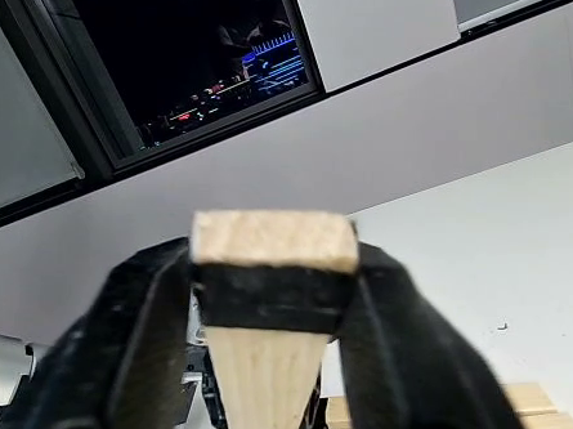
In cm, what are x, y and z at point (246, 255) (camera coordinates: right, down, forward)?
(-0.8, 0.8, 7.7)

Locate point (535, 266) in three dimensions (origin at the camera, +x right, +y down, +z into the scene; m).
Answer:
(0.333, 0.069, 0.537)

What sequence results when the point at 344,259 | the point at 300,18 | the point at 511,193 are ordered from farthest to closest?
1. the point at 300,18
2. the point at 511,193
3. the point at 344,259

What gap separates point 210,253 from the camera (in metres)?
0.077

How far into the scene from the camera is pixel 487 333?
46.6 cm

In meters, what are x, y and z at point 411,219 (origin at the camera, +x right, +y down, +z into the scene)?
(0.244, 0.010, 0.775)

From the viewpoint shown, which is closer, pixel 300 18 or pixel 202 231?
pixel 202 231

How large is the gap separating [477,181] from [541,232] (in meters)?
0.243

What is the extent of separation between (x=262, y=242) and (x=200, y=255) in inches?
0.50

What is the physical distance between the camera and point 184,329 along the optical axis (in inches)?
3.18

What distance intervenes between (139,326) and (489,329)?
499 mm

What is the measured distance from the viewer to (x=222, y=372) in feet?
0.355

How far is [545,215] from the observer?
626 mm

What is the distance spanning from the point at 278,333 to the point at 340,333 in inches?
0.57

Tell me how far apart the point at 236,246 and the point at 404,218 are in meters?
0.756

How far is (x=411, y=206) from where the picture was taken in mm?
819

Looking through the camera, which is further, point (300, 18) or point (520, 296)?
point (300, 18)

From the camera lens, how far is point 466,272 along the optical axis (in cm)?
57.8

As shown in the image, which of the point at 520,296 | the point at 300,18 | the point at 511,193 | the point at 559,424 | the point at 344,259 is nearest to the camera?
the point at 344,259

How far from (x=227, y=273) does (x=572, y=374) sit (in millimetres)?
444

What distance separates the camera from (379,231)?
78.1 centimetres

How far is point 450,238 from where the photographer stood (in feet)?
2.194

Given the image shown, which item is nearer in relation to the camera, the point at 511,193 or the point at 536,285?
the point at 536,285
